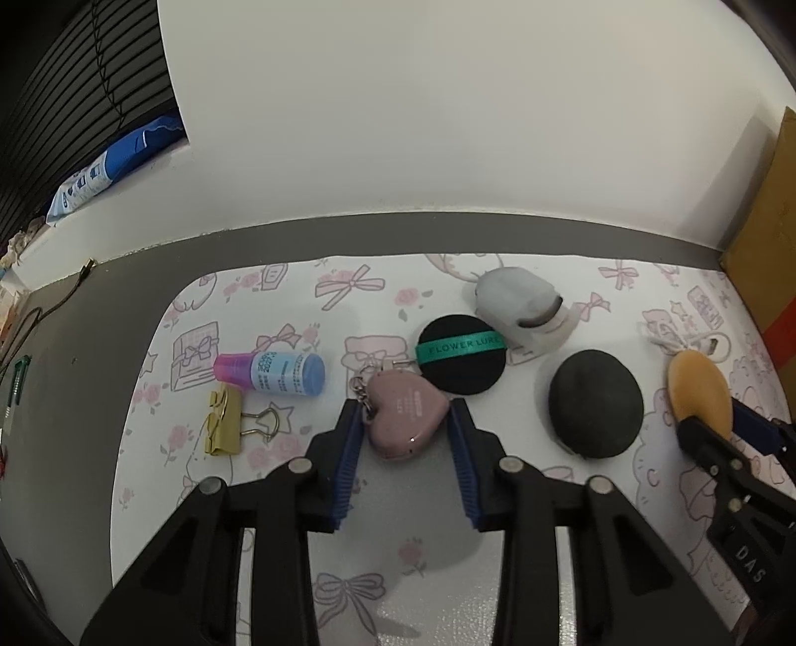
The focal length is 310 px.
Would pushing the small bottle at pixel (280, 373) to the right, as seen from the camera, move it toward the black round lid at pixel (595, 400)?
yes
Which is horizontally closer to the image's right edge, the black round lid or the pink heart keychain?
the black round lid
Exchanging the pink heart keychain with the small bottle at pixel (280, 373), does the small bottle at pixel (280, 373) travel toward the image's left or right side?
right
